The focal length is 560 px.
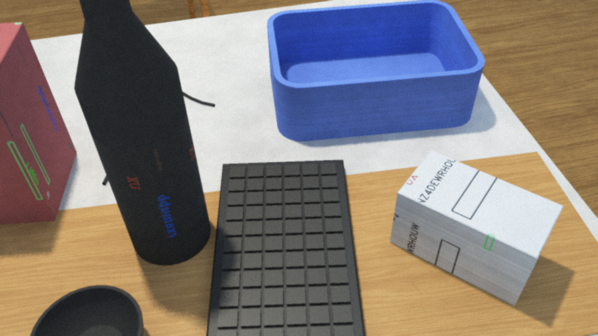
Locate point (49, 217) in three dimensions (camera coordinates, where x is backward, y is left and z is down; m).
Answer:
(-0.554, 0.249, 0.049)

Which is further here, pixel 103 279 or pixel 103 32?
pixel 103 279

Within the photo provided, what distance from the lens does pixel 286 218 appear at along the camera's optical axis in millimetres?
538

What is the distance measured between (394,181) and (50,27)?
2.388 meters

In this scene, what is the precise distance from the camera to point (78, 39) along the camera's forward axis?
802mm

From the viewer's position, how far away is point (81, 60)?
385mm

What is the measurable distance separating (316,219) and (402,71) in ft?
0.941

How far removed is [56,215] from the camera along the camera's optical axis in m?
0.563

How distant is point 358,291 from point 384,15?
0.385 metres

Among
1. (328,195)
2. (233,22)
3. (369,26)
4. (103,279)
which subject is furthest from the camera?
(233,22)

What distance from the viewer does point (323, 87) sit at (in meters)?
0.588

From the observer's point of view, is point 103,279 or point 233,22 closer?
point 103,279

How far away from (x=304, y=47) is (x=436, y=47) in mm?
177

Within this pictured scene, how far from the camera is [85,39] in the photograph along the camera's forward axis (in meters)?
0.376

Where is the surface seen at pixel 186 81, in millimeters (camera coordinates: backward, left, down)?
(-726, 147, -114)

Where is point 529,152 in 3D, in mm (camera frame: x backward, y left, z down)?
(-619, -256, -17)

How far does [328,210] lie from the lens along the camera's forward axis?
0.542 m

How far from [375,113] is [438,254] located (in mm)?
189

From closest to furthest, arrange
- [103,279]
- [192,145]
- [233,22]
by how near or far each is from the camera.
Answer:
[192,145], [103,279], [233,22]

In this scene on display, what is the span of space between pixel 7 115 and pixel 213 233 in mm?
210

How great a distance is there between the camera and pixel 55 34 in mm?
2482

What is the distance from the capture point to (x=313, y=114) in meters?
0.612

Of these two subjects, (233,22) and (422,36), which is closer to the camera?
(422,36)
